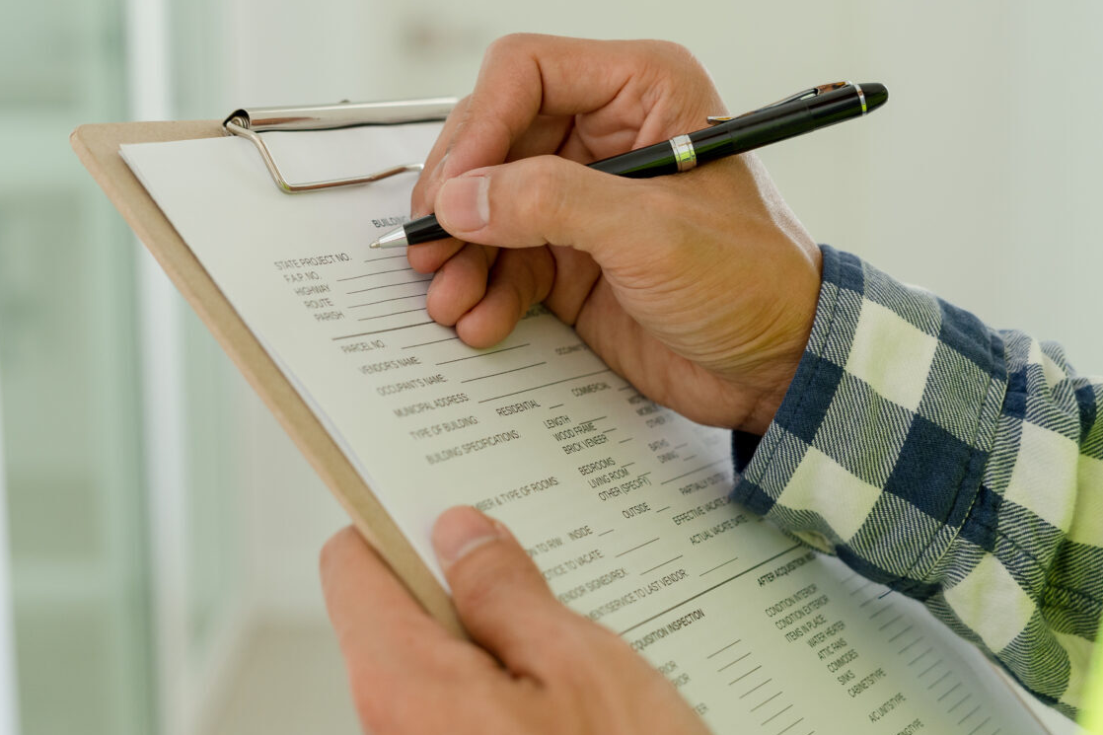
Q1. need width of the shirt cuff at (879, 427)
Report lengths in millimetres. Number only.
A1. 69

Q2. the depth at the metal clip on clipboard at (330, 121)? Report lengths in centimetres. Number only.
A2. 41.7

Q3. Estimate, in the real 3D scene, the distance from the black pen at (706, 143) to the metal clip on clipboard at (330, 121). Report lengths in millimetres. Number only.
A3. 107

